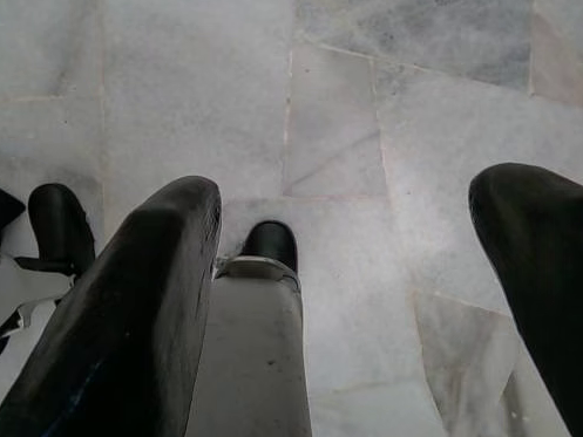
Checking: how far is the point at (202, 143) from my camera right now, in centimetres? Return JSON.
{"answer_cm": 62.7}
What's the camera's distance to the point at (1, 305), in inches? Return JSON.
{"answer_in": 15.6}
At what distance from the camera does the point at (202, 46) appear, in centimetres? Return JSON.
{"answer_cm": 61.4}
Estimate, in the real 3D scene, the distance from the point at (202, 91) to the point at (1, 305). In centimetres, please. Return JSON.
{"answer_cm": 35.6}
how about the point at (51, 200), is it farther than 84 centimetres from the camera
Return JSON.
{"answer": false}
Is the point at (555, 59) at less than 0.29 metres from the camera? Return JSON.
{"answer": false}
